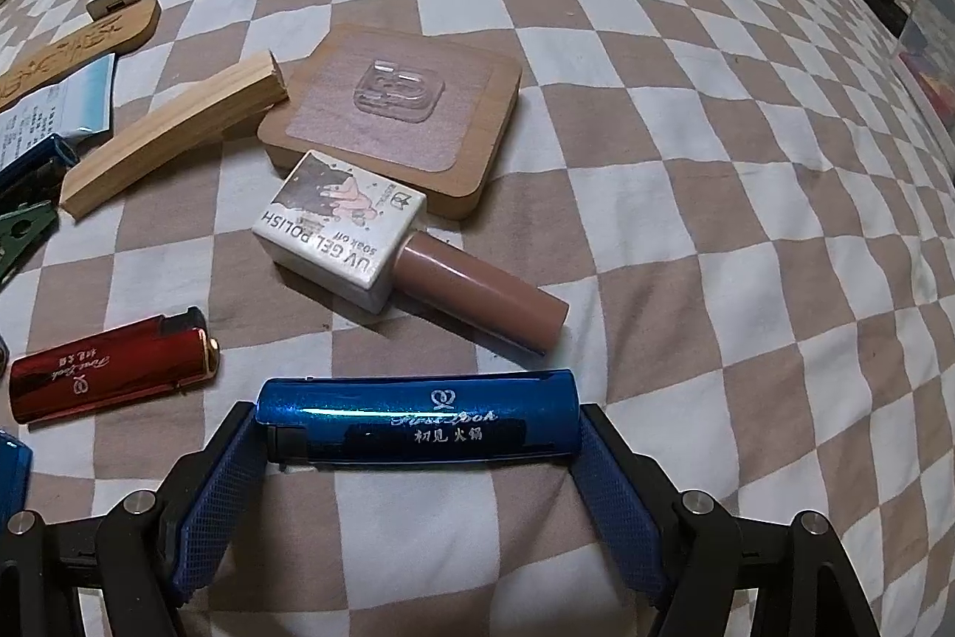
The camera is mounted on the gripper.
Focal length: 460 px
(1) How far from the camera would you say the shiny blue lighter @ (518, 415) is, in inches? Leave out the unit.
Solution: 4.0
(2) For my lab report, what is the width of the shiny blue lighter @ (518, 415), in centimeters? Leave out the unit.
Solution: 2.1
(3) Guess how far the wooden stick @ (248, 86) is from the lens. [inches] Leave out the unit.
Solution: 5.1
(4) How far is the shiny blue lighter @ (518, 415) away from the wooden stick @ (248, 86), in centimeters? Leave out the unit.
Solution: 12.5
